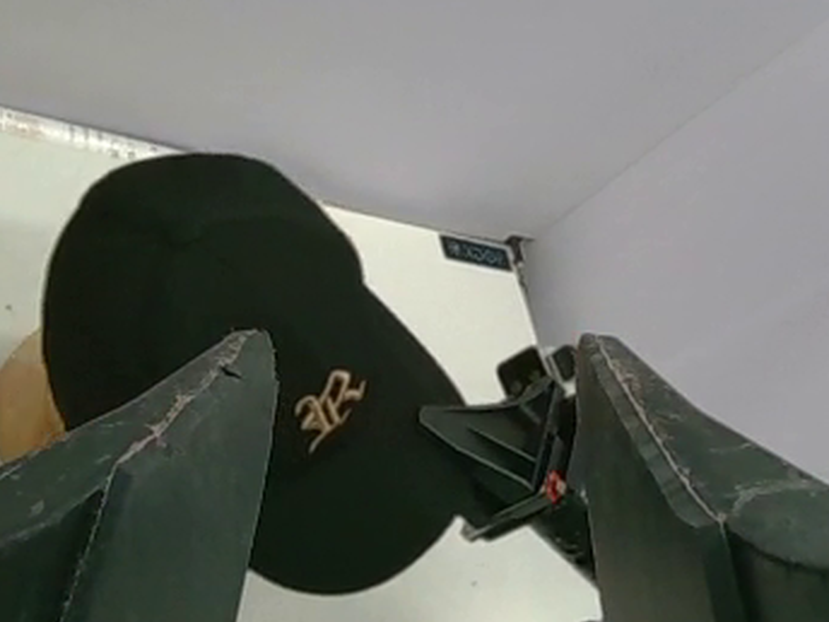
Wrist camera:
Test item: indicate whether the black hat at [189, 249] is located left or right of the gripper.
left
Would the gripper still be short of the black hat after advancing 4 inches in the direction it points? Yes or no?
yes
